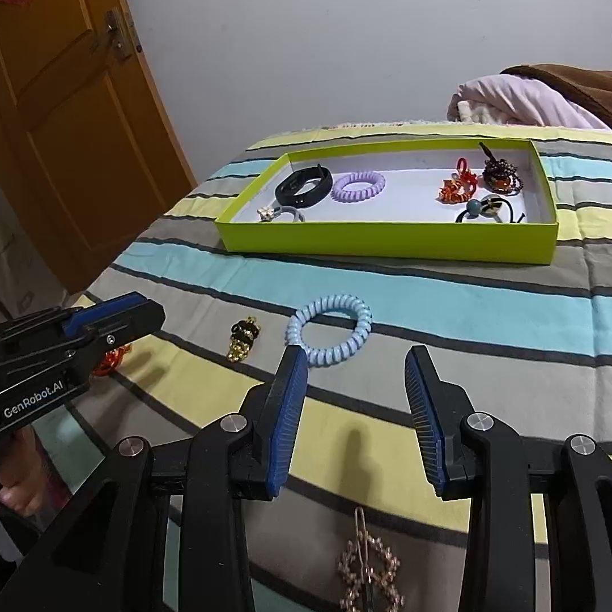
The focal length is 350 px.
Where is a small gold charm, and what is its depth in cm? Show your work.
Position in the image: (243, 339)
Edges: (240, 362), (247, 316)
Span in pixels = sqrt((247 - 240)**2 + (362 - 316)**2) = 47 px
True span ~ 3.1 cm
Depth = focal length * true span / span in pixels = 350 * 3.1 / 47 = 23.1 cm
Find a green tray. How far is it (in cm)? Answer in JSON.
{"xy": [390, 240], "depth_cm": 24.1}
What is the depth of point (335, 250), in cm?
26.6
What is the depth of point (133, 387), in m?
0.209
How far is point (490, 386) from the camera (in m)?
0.164
